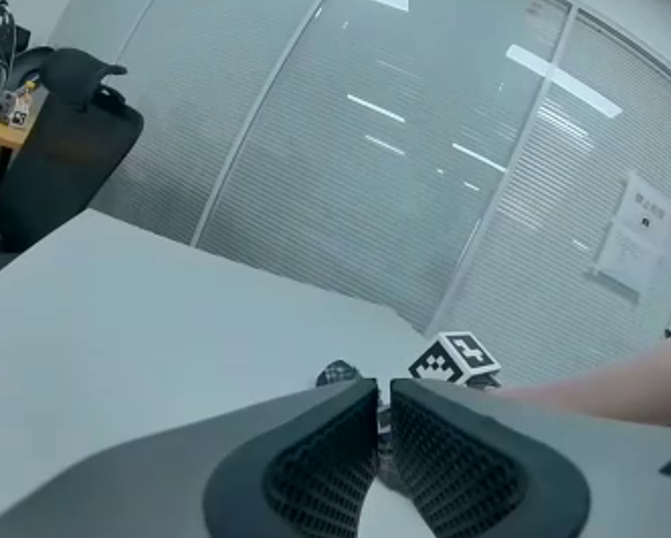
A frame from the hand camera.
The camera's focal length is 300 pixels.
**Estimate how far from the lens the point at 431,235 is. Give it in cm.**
About 112.2 cm.

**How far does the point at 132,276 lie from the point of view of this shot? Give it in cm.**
Roughly 50.6 cm.

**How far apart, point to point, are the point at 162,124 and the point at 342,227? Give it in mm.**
It's about 1016 mm.

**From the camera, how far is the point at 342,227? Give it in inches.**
I'd say 46.8 in.

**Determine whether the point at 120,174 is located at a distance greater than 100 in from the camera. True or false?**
false

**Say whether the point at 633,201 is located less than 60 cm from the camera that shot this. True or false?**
false

